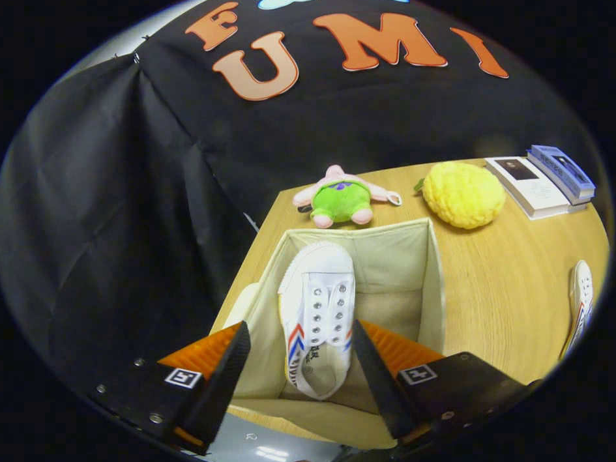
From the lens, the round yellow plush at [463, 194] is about 30.3 centimetres away.
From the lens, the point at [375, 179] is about 61.6 centimetres away.
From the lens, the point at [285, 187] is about 87.3 centimetres away.
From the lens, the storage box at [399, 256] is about 25.1 centimetres away.
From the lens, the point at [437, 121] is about 50.1 centimetres away.
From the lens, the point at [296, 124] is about 65.1 centimetres away.
